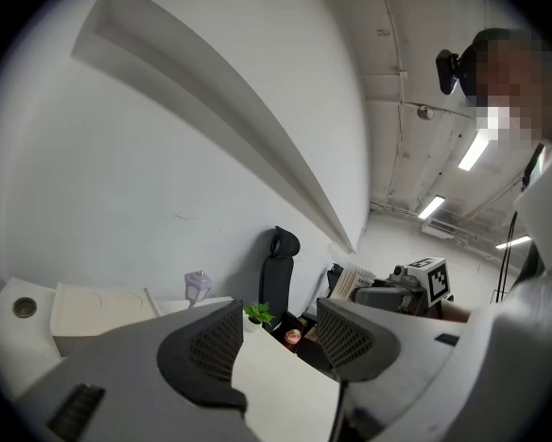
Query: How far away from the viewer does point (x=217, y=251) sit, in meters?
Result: Depth: 0.592 m.
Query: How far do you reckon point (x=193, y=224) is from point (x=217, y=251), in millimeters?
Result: Around 167 mm.
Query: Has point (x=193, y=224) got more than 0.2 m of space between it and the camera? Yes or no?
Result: yes
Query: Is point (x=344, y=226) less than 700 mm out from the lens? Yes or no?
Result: no
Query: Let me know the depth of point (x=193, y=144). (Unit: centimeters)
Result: About 41.3 cm from the camera.
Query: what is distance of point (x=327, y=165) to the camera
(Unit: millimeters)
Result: Maybe 848 mm.
